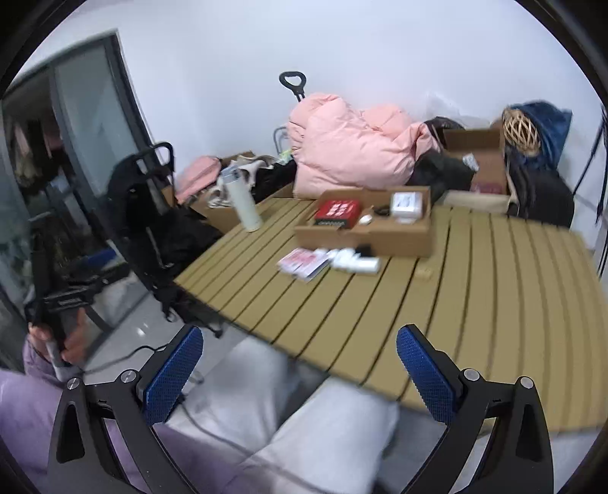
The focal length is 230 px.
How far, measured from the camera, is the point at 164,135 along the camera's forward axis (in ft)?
4.797

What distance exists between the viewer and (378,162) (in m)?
0.614

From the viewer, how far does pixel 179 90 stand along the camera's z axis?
4.550ft

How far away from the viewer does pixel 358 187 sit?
0.690m

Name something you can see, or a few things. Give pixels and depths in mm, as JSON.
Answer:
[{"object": "white box", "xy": [407, 203], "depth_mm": 535}, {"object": "slatted tan table", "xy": [475, 285], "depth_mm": 341}, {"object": "pink-and-white packet", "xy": [302, 262], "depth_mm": 527}, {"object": "tall white bottle", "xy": [245, 205], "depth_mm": 721}, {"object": "red box", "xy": [336, 211], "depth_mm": 631}, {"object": "shallow cardboard tray", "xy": [395, 243], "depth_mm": 448}]

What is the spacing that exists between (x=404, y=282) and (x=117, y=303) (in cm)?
235.8

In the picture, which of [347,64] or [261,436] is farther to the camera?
[347,64]

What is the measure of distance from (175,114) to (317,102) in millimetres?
1394

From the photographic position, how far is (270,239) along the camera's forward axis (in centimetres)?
69.4

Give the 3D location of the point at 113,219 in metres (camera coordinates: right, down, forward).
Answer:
(-0.863, -0.177, 0.815)

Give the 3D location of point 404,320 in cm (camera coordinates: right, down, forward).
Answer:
(17.2, 10.3, 34.9)

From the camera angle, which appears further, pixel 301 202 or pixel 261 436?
pixel 301 202

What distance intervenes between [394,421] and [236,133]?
5.798 feet

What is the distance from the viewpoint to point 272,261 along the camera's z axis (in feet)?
1.969

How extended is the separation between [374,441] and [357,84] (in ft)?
4.205

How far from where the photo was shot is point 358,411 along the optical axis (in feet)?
0.845

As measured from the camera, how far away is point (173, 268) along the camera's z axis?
1.048m

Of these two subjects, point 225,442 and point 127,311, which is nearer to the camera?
point 225,442
